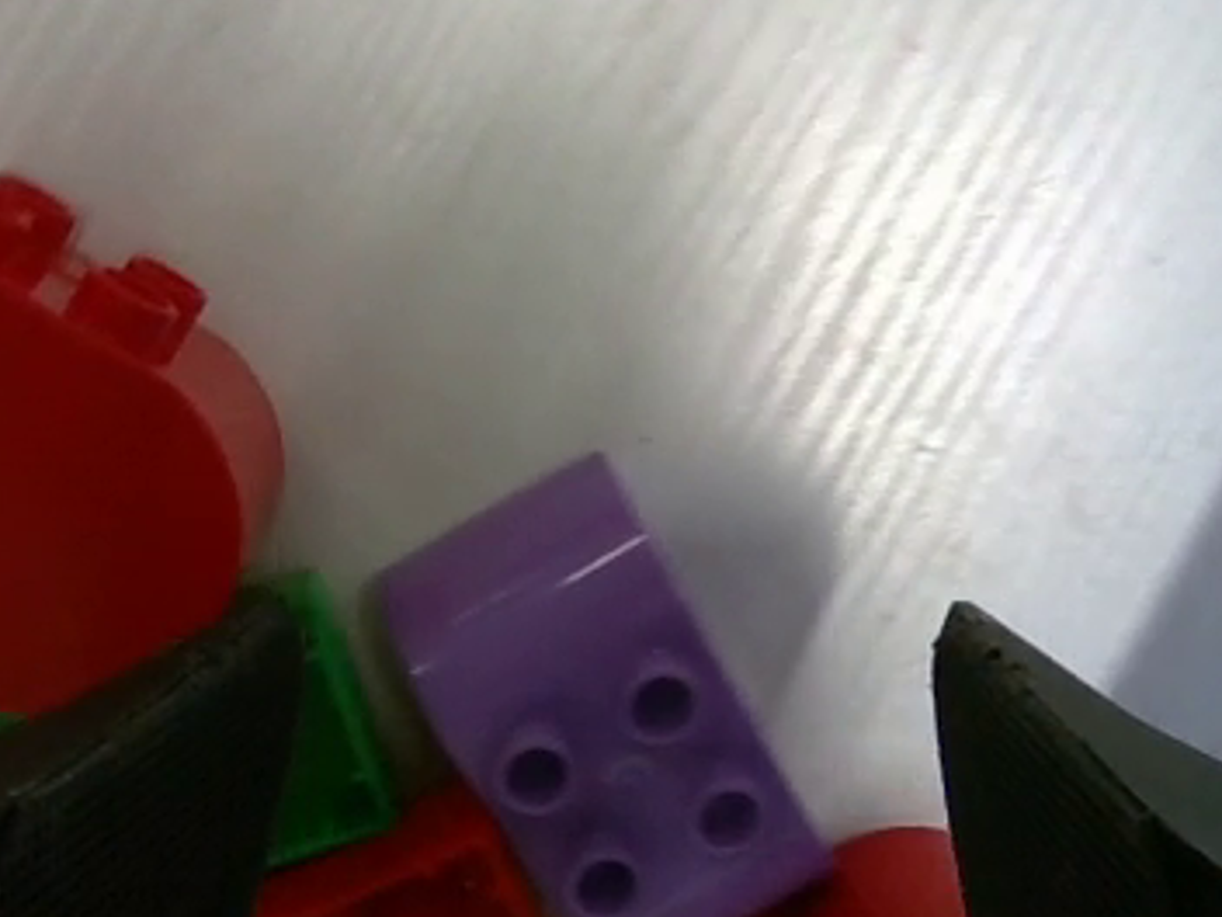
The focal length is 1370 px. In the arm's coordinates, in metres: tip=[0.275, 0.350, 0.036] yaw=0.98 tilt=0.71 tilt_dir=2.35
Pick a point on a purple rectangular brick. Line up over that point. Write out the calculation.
Purple rectangular brick: pixel (578, 696)
Going straight down, the gripper lands at: (606, 626)
Error right in the image ~ -0.003 m
Error up in the image ~ -0.008 m
Image right, in the arm's axes = (cos(yaw), sin(yaw)) = (cos(0.98), sin(0.98)) = (0.557, 0.830)
Image up, in the arm's axes = (-sin(yaw), cos(yaw)) = (-0.830, 0.557)
Move = error right * image right + error up * image up = -0.003 * (0.557, 0.830) + (-0.008) * (-0.830, 0.557) = (0.005, -0.007) m
Goal = tip + move = (0.275, 0.350) + (0.005, -0.007) = (0.280, 0.343) m
Distance to move = sqrt(0.005**2 + (-0.007)**2) = 0.009 m
Lined up to begin with (within 0.02 m)? 0.009 < 0.02, so yes
